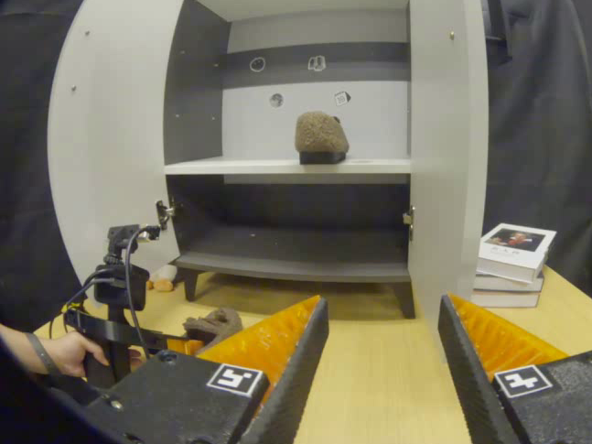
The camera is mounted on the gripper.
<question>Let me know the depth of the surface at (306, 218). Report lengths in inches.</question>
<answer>29.9 in</answer>
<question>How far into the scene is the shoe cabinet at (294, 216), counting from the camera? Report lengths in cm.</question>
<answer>76.5 cm</answer>
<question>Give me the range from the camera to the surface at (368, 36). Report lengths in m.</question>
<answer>0.569 m</answer>
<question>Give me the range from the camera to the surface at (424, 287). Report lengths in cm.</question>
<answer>34.0 cm</answer>
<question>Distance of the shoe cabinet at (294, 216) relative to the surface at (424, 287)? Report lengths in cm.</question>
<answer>47.0 cm</answer>
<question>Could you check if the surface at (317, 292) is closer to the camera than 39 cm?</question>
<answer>no</answer>
